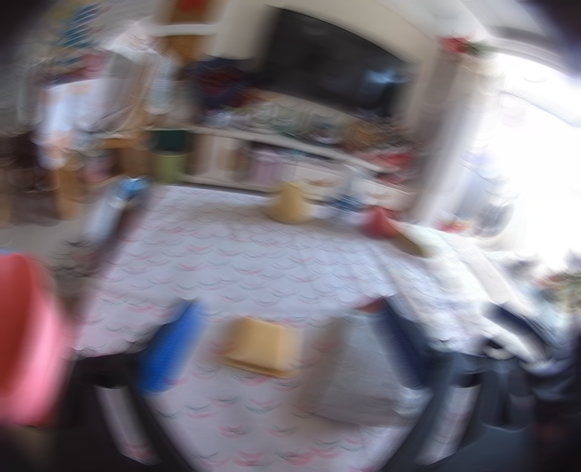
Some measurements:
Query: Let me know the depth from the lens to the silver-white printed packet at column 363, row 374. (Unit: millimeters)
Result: 173
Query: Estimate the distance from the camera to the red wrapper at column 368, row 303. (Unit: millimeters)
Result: 269
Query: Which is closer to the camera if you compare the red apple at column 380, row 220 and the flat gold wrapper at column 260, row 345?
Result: flat gold wrapper
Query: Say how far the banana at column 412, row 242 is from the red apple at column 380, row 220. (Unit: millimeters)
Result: 100
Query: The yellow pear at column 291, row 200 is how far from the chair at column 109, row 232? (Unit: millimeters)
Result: 352
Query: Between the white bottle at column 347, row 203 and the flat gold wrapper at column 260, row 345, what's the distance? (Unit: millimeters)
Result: 322
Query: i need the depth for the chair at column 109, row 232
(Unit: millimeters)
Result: 316
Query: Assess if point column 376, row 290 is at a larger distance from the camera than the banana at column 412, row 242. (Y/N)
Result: N
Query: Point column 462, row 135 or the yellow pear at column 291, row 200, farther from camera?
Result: point column 462, row 135
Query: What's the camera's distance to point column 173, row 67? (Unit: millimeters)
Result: 1030
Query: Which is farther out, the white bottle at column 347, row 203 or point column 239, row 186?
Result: point column 239, row 186
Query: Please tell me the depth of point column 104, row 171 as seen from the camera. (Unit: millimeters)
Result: 1250
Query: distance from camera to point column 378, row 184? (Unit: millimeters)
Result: 1600
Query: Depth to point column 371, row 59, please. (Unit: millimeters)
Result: 1224
